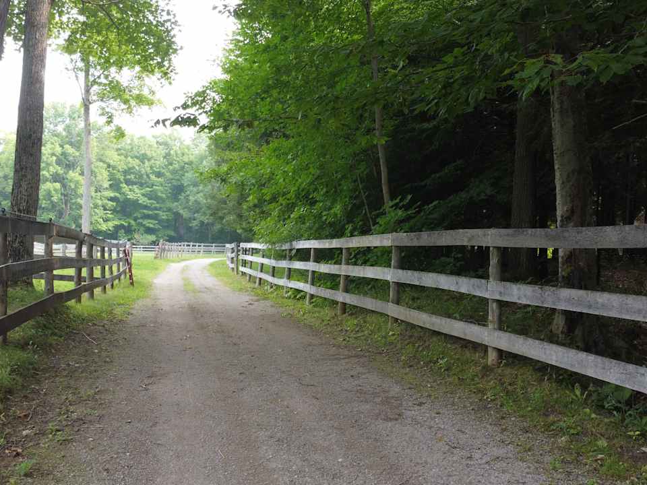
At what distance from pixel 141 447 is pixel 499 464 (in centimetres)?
222

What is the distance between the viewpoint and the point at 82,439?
337 cm

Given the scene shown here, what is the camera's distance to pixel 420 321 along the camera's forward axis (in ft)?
20.2

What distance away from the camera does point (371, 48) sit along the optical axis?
577 cm

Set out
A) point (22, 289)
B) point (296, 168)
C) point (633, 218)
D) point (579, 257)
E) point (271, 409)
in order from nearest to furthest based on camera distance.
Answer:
point (271, 409), point (579, 257), point (22, 289), point (296, 168), point (633, 218)

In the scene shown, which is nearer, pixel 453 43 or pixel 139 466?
pixel 139 466

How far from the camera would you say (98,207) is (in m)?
53.4

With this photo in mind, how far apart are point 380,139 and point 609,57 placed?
4515 mm

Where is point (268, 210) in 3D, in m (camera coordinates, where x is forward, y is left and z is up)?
(15.93, 1.67, 0.97)

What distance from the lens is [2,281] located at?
15.0 feet

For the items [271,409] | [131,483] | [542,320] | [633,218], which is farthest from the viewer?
[633,218]

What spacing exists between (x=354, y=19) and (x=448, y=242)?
14.8ft

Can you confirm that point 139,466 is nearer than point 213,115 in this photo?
Yes

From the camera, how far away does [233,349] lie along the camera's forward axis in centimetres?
628

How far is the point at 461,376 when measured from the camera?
16.5ft

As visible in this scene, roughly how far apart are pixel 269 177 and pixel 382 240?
5581 millimetres

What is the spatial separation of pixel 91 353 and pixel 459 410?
12.9 ft

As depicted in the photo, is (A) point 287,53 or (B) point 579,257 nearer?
(B) point 579,257

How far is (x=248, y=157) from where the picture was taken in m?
13.3

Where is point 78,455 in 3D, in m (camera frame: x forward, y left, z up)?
(3.13, 1.50, -1.30)

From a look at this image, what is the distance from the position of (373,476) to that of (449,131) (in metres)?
7.79

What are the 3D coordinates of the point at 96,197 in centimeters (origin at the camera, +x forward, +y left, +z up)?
(5246, 2322, 458)

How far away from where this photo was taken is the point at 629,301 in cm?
356
